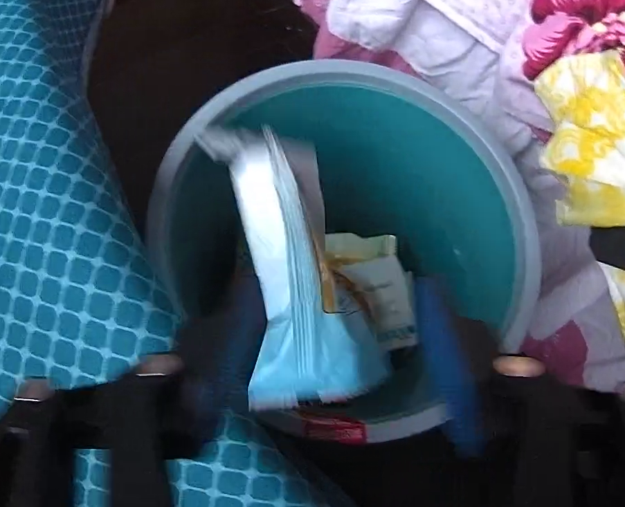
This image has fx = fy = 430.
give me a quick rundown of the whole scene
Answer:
A blue and white packet is held by the gripper over a round teal bin with a grey rim, and there's other packaging inside the bin. Blue-green patterned fabric is on the left, and pink, white and yellow fabrics are on the right. The gripper's dark parts are blurry along the bottom of the view.
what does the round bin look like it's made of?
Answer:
Plastic
In three-dimensional space, how far apart are pixel (x=599, y=225) and pixel (x=465, y=286)?
Answer:
The Euclidean distance from pixel (x=599, y=225) to pixel (x=465, y=286) measures 20.2 cm.
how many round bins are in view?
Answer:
Just one
